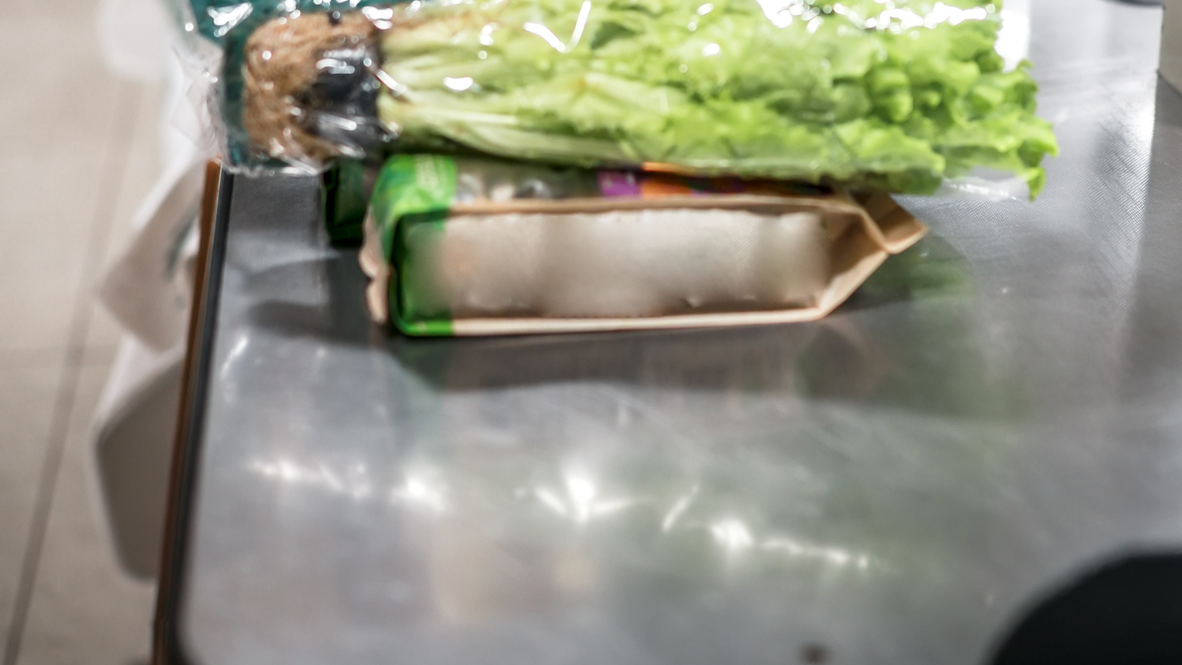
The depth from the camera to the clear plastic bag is 1.2 m.
